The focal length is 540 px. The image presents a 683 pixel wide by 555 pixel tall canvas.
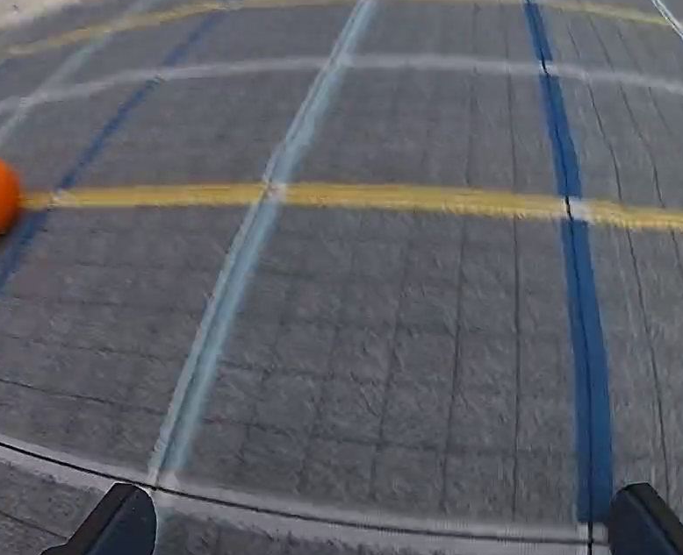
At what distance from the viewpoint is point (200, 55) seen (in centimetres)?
29.5

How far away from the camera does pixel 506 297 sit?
0.487ft

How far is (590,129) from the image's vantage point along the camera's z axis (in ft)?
0.660

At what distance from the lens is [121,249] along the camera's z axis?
0.607 ft

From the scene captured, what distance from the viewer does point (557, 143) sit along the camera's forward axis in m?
0.196

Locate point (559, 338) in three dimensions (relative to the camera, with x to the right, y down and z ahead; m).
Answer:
(0.058, 0.016, 0.136)

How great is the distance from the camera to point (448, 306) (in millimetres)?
149

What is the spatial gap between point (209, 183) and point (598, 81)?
18.5 centimetres

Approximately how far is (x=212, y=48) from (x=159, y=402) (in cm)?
23.7

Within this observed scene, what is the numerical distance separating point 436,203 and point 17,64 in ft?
1.338

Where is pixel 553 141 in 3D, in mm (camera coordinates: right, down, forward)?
(82, -55, 196)

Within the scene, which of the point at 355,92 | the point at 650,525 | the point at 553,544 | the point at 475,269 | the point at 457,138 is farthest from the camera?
the point at 355,92

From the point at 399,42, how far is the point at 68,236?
0.628ft

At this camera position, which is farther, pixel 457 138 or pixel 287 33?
pixel 287 33

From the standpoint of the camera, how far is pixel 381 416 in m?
0.129

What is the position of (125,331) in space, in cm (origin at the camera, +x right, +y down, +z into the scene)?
(-6.7, 1.6, 15.9)

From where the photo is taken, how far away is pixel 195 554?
0.110 m

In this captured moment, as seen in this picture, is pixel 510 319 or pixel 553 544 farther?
pixel 510 319

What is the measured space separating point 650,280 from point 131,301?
16.3cm

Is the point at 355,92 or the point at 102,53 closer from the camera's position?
the point at 355,92

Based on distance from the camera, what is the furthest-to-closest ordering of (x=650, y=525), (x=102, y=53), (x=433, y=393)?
(x=102, y=53)
(x=433, y=393)
(x=650, y=525)

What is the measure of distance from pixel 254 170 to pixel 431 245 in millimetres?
79

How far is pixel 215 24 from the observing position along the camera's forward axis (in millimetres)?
331
